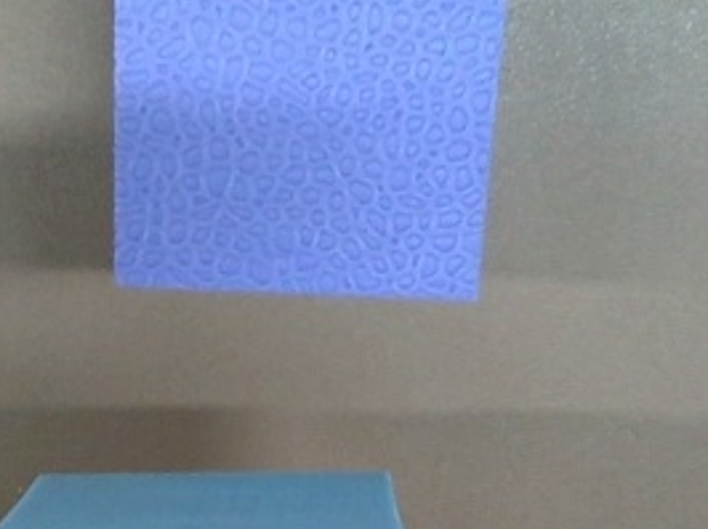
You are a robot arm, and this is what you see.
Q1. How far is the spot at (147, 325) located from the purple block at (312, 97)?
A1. 3.5 inches

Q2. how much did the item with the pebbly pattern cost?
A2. can't tell from a photo

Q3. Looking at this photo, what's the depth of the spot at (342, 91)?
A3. 6.1 inches

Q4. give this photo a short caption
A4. patterned item above a plain surface

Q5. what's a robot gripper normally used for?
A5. grasping and moving objects

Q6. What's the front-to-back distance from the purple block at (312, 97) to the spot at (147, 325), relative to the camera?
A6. 2.7 inches

